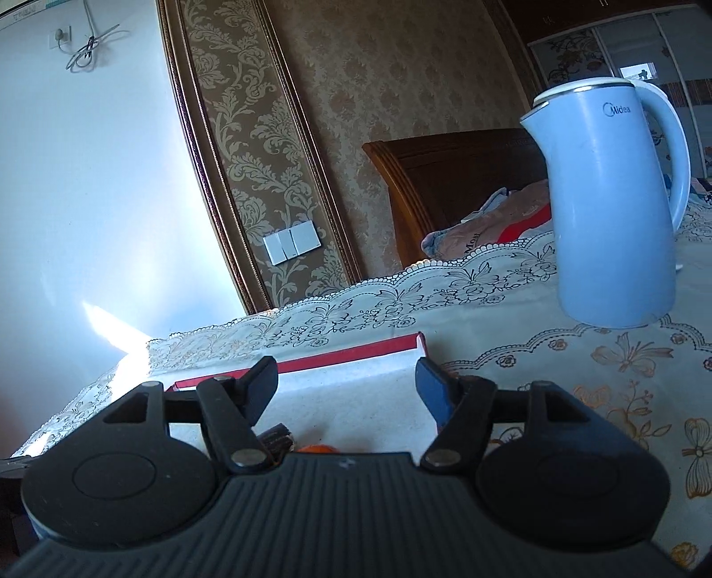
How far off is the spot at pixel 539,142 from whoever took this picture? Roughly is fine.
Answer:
26 cm
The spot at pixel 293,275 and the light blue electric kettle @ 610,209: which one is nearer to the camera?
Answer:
The light blue electric kettle @ 610,209
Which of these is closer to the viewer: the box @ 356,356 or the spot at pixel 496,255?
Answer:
The box @ 356,356
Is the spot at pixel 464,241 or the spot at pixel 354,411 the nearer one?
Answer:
The spot at pixel 354,411
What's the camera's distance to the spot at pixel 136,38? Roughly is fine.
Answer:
72 cm
